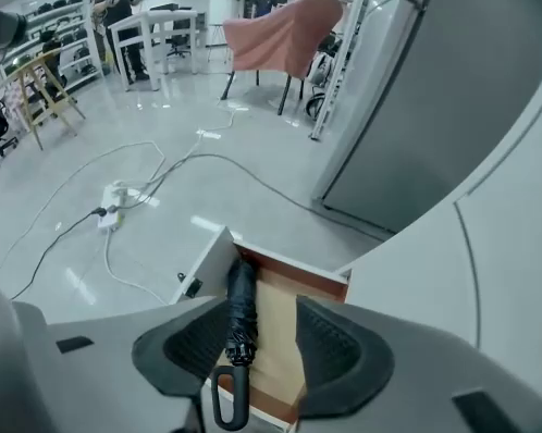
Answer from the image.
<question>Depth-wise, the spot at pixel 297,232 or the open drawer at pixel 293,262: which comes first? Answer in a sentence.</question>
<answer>Between the spot at pixel 297,232 and the open drawer at pixel 293,262, the one closer to the camera is the open drawer at pixel 293,262.</answer>
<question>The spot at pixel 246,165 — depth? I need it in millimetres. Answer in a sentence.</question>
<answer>Along the camera's viewing axis, the spot at pixel 246,165 is 744 millimeters out.</answer>
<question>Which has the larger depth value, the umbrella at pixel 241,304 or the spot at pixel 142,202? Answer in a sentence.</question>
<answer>Ranking the umbrella at pixel 241,304 and the spot at pixel 142,202 by depth, the farther comes out as the spot at pixel 142,202.</answer>
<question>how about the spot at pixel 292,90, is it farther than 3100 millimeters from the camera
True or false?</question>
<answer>false</answer>
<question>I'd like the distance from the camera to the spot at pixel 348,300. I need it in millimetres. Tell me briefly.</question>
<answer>The depth of the spot at pixel 348,300 is 226 millimeters.</answer>
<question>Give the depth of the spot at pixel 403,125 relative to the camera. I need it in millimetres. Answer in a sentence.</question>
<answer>The range from the camera to the spot at pixel 403,125 is 328 millimeters.</answer>
